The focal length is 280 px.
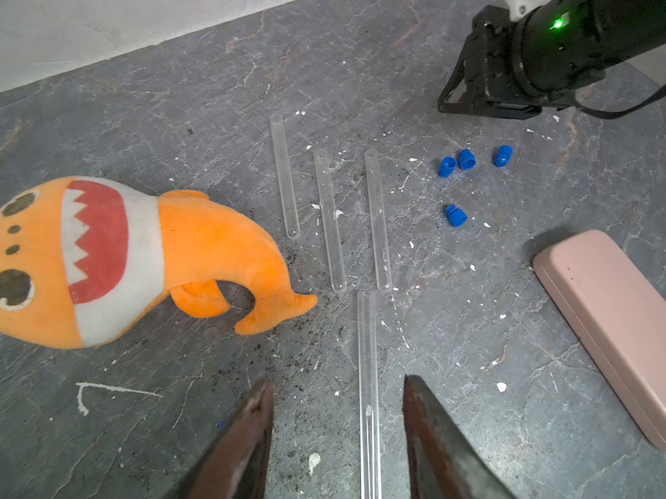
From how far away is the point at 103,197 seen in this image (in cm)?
19.9

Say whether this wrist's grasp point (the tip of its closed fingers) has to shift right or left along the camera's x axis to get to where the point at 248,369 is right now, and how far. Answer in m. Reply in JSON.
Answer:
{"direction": "left", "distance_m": 0.071}

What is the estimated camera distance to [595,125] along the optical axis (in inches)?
13.70

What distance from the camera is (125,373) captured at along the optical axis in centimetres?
23.4

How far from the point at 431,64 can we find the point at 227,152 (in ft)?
0.99

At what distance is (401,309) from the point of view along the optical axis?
25.7cm

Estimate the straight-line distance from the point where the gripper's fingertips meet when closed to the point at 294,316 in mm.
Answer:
149

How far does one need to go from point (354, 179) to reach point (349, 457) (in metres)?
0.24

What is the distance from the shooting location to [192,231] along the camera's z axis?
0.21 m

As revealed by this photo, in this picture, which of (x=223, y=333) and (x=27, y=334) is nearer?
(x=27, y=334)

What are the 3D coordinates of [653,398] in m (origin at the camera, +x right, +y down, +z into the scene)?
(0.239, 0.104, 0.209)

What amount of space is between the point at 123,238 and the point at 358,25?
42.4 cm

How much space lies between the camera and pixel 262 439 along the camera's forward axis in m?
0.09

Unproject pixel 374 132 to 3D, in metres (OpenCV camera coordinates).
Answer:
(0.051, -0.135, 0.336)

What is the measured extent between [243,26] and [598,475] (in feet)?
2.00

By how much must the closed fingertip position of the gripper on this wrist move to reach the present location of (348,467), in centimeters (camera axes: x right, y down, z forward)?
(1.0, 10.4, 11.6)

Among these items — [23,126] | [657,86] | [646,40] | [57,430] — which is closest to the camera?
[646,40]

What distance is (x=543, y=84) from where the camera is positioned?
0.21m

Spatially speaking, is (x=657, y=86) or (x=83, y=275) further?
(x=657, y=86)

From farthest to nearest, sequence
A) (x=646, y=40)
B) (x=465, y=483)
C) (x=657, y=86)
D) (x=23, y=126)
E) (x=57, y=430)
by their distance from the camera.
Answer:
(x=657, y=86)
(x=23, y=126)
(x=57, y=430)
(x=646, y=40)
(x=465, y=483)

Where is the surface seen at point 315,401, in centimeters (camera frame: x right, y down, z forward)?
(-1.4, 11.4, 22.9)

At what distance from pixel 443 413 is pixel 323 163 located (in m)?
0.28

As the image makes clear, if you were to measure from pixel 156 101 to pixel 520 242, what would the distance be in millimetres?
451

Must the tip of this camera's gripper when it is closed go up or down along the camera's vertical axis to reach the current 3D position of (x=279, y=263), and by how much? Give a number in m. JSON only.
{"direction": "up", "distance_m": 0.036}

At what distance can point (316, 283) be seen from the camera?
0.27 metres

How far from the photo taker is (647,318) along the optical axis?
0.23m

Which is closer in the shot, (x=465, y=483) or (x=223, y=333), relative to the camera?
(x=465, y=483)
